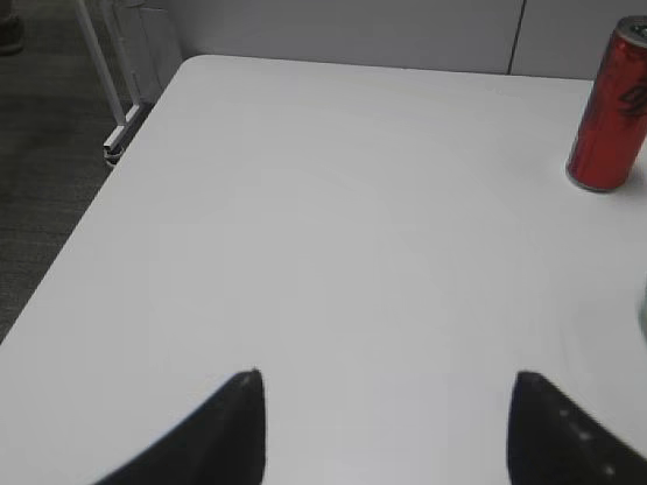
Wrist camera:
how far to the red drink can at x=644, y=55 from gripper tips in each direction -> right by 19.8 centimetres; up by 6.7 centimetres; forward by 36.4 centimetres
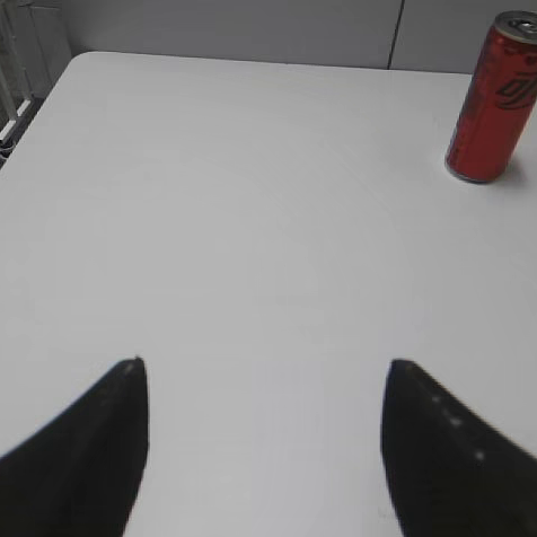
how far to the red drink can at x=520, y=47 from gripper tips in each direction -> right by 20.1 centimetres; up by 7.1 centimetres; forward by 36.1 centimetres
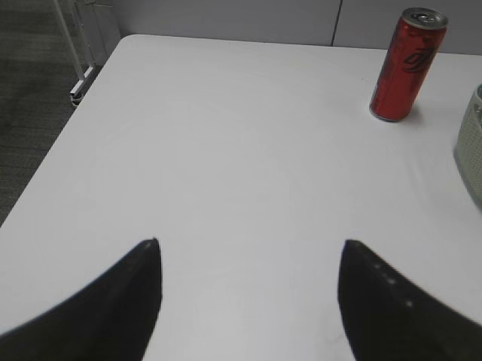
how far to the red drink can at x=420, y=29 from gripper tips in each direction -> right by 20.1 centimetres; up by 7.4 centimetres; forward by 36.1 centimetres
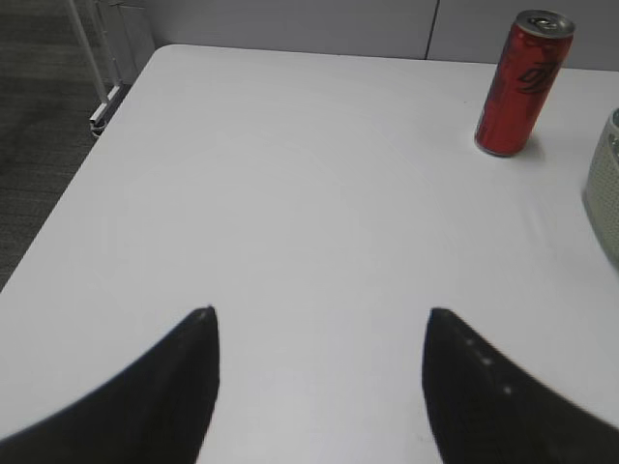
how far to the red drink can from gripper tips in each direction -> right by 20.1 centimetres; up by 6.5 centimetres; forward by 36.6 centimetres
